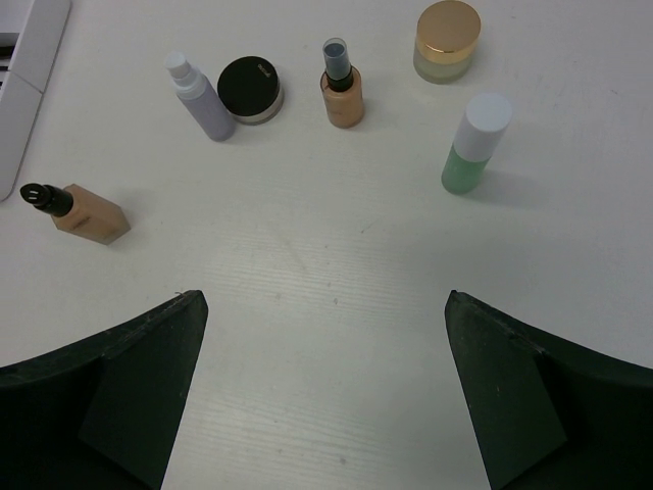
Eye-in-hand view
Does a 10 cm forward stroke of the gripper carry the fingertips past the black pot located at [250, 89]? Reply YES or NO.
NO
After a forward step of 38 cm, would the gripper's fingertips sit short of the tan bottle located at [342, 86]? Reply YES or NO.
NO
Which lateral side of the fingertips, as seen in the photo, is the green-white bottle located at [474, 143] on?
right
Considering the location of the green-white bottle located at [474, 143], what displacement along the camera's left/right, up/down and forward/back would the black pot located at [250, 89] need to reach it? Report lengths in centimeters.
right 17.4, down 8.2 and back 11.9
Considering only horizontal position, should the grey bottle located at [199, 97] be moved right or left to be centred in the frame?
right
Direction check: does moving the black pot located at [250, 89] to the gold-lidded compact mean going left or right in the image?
right
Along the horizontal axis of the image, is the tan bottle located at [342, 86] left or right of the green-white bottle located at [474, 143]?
left
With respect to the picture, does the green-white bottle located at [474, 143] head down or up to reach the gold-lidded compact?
up
